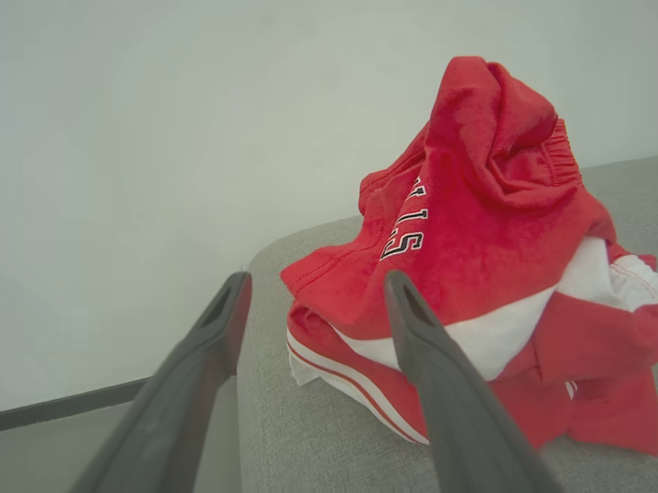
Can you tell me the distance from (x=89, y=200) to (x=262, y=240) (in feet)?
0.816

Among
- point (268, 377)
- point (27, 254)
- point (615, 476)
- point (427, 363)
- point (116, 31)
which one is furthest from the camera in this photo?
point (27, 254)

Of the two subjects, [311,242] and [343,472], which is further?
[311,242]

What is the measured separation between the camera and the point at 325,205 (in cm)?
54.1

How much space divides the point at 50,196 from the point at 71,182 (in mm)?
39

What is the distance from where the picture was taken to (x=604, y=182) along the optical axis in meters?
0.403

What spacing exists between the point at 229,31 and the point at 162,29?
0.246 ft

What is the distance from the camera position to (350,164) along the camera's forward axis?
0.516 m

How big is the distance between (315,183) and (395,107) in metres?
0.155

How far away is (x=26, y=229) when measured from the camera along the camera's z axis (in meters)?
0.473

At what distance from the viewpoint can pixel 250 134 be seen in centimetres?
47.0

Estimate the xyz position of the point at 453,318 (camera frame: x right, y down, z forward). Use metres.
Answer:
(0.054, 0.031, 0.141)

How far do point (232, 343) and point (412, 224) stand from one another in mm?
97

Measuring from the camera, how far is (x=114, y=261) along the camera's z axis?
0.522 metres

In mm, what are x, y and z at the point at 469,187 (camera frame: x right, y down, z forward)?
(61, -25, 146)

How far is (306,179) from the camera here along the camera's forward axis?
0.515 m

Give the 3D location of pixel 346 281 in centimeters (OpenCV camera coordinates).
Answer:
(0.9, 1.7, 16.4)

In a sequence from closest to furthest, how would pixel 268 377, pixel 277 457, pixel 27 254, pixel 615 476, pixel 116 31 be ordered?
pixel 615 476 → pixel 277 457 → pixel 268 377 → pixel 116 31 → pixel 27 254

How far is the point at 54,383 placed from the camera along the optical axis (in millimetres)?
618

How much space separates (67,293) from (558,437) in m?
0.661

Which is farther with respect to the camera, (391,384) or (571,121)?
(571,121)

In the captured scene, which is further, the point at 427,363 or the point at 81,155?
the point at 81,155

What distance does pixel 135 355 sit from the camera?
62.2cm
